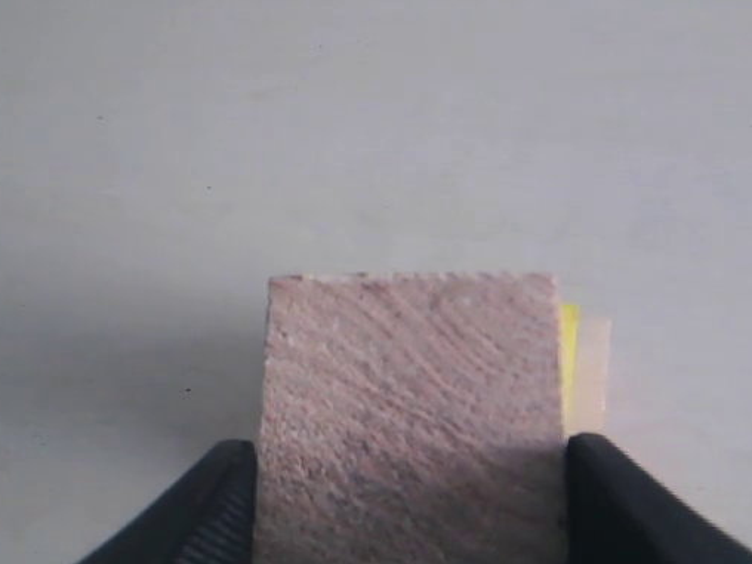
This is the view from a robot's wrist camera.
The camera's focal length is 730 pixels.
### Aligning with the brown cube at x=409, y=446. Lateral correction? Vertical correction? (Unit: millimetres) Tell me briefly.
The offset is 0 mm to the left and 7 mm up.

